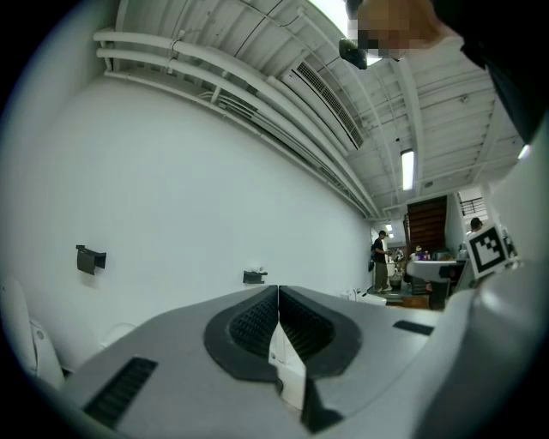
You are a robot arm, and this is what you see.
- the spot at [323, 195] z-depth: 2.1 metres
- Euclidean distance the spot at [378, 179] to the spot at [346, 169]: 1.3 metres
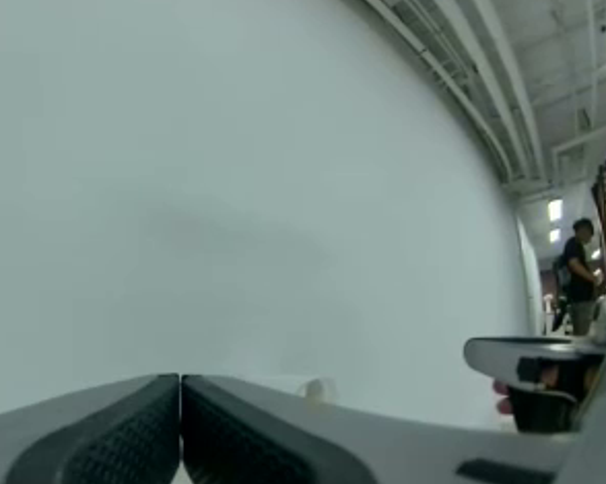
- the spot at [369, 279] z-depth: 0.7 metres
- Euclidean distance the spot at [369, 279] to the spot at [233, 91]: 0.5 metres
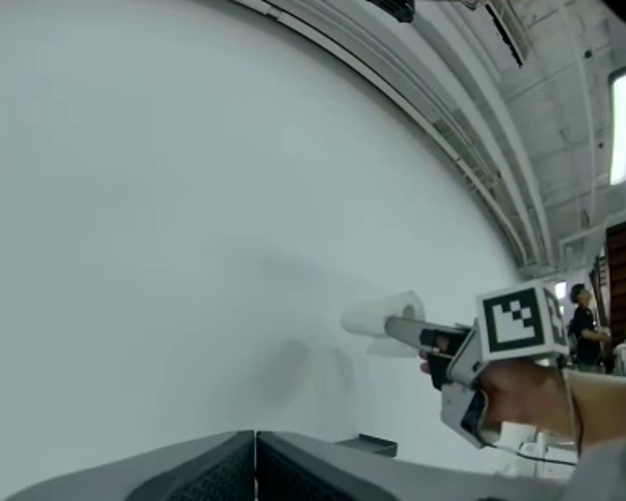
- the spot at [137, 177] z-depth: 0.3 metres
- Euclidean distance the spot at [137, 177] to the spot at [317, 378]: 0.4 metres
